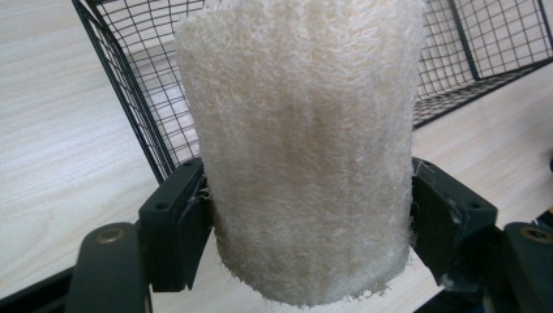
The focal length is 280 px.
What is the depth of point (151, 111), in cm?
23.5
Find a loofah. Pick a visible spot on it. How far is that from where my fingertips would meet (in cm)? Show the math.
Where the fingertips would meet: pixel (300, 175), depth ~ 11.4 cm
Loofah: pixel (300, 144), depth ~ 5.1 cm
Forward = object depth - fingertip depth = 5.1 - 11.4 = -6.3 cm
Right of the fingertips ~ -0.5 cm
Down from the fingertips ~ -1.0 cm
Straight-line distance = sqrt(forward**2 + right**2 + down**2) = sqrt((-6.3)**2 + (-0.5)**2 + (-1.0)**2) = 6.4 cm
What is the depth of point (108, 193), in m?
0.22
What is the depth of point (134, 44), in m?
0.23
